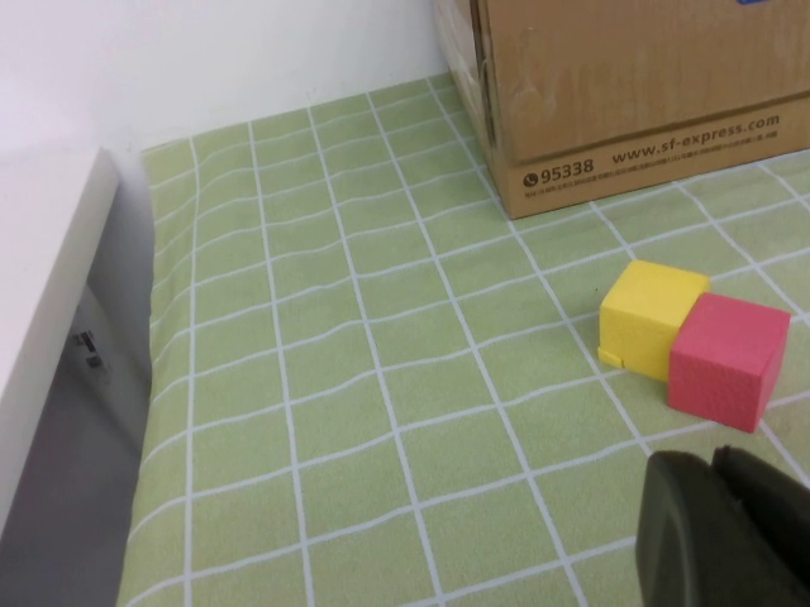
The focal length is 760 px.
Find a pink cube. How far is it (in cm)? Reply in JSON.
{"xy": [727, 354], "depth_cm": 30.3}
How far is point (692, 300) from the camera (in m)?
0.330
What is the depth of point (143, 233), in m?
0.652
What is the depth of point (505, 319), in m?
0.393
